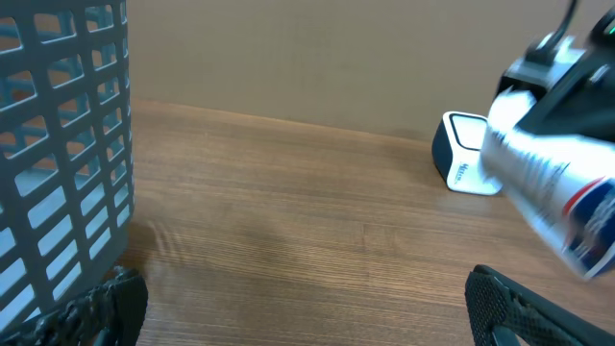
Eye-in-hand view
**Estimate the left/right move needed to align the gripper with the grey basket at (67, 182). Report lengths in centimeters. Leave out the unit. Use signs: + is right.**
-14.6

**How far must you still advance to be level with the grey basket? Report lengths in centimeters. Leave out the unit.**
9.5

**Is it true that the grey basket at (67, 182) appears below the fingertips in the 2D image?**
no

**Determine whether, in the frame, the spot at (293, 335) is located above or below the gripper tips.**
below

